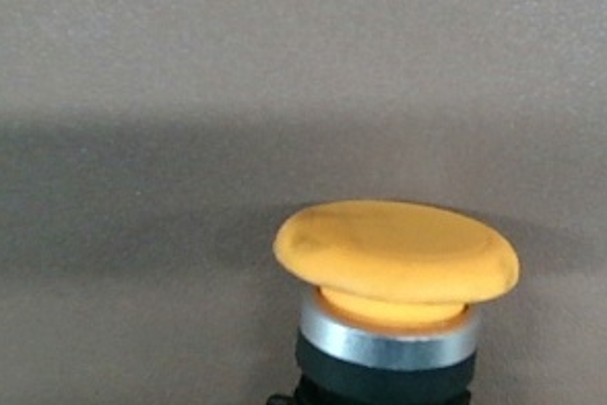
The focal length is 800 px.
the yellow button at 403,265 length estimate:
36 millimetres.
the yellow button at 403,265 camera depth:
119 millimetres.
